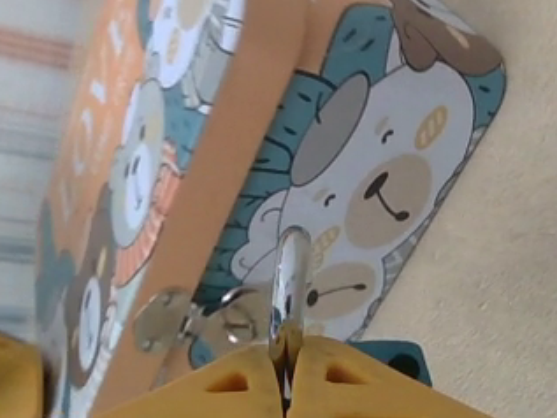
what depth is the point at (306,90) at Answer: Roughly 14.4 centimeters.
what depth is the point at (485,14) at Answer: Roughly 17.3 centimeters.
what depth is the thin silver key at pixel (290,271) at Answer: Roughly 9.8 centimeters.
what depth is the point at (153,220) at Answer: Roughly 15.4 centimeters.
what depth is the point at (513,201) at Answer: Roughly 15.9 centimeters.
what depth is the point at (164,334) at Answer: Roughly 16.7 centimeters.
